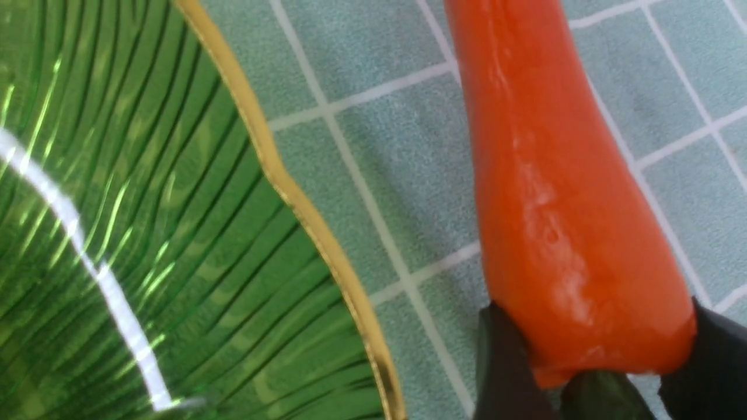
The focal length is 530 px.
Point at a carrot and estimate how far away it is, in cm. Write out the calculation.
Position in the image: (585, 280)
Edge pixels: (478, 221), (622, 157)
Apparent size = √((622 - 478)² + (221 - 157)²) = 158 px
Real size ≈ 3.0 cm
Distance from the camera = focal length × real size / apparent size = 530 × 3.0 / 158 = 10.1 cm
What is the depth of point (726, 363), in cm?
8.8
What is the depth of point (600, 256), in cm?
9.8
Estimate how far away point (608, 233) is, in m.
0.098
